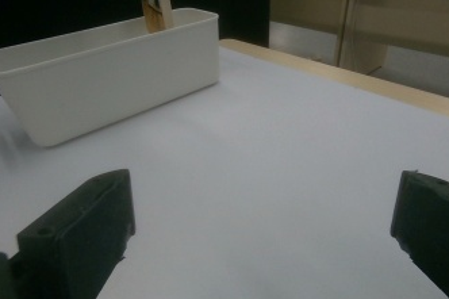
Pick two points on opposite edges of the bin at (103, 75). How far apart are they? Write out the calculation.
Actual size ≈ 26.2 cm
Opposite edges: (6, 103), (218, 33)
Size in the image = √((218 - 6)² + (103 - 33)²) = 223 px
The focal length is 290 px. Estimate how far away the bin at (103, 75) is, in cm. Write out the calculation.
Depth = focal length × actual size / size in the image = 290 × 26.2 / 223 = 34.1 cm
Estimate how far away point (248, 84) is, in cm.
44.3
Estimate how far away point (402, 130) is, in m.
0.33
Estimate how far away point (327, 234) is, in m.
0.23
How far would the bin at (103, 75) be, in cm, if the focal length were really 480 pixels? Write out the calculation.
Depth = focal length × actual size / size in the image = 480 × 26.2 / 223 = 56.4 cm
